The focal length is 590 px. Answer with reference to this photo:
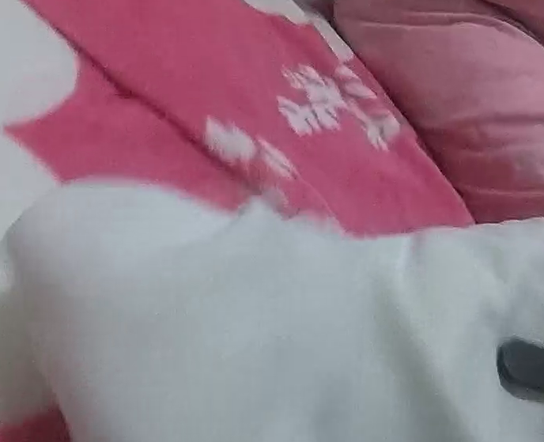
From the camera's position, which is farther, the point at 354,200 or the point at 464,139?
the point at 464,139

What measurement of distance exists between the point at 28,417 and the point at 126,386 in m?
0.037

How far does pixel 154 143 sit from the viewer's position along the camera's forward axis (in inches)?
8.55

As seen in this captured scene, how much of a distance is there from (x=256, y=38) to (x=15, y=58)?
0.196 m

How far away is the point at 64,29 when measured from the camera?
8.61 inches

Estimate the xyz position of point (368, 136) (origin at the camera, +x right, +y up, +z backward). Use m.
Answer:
(0.064, 0.057, -0.389)

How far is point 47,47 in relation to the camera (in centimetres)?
20.7

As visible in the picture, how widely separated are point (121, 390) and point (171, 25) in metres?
0.229

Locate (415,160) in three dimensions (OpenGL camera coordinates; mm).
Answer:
(101, 45, -411)

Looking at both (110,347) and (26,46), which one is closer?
(110,347)

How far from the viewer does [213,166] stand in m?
0.235

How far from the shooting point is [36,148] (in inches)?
6.81

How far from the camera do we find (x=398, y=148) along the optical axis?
0.405 meters

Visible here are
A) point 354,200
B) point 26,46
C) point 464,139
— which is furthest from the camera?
point 464,139

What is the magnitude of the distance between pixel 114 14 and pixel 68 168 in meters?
0.112

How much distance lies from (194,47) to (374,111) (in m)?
0.158

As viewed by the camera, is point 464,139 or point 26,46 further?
point 464,139

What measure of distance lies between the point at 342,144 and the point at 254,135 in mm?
95

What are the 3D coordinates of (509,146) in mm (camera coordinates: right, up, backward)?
(177, 62, -420)

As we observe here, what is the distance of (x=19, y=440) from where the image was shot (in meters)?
0.116

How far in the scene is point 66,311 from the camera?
0.108m

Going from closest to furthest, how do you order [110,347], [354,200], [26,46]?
[110,347]
[26,46]
[354,200]

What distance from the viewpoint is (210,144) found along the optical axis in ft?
0.775
